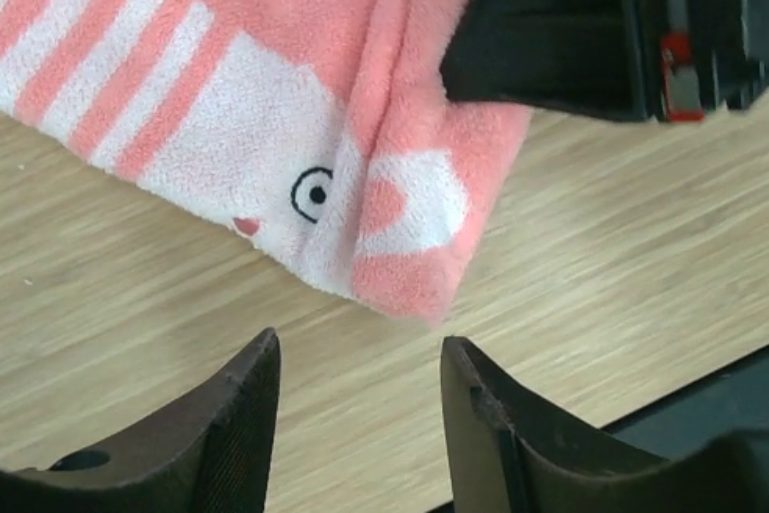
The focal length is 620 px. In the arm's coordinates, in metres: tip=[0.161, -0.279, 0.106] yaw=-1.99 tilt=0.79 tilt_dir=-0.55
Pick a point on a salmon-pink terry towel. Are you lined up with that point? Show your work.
Salmon-pink terry towel: at (233, 53)
Going straight down, the gripper lands at: (336, 299)
Gap right in the image ~ -0.037 m
Gap up in the image ~ 0.088 m
Image right, in the arm's axes = (cos(yaw), sin(yaw)) = (cos(-1.99), sin(-1.99)) = (-0.407, -0.913)
Image up, in the arm's axes = (-sin(yaw), cos(yaw)) = (0.913, -0.407)
Move = gap right * image right + gap up * image up = -0.037 * (-0.407, -0.913) + 0.088 * (0.913, -0.407) = (0.095, -0.002) m
Goal = tip + move = (0.161, -0.279) + (0.095, -0.002) = (0.256, -0.281) m
Distance to move = sqrt(0.095**2 + (-0.002)**2) = 0.095 m
Lined up (within 0.02 m)? 0.095 >= 0.02, so no
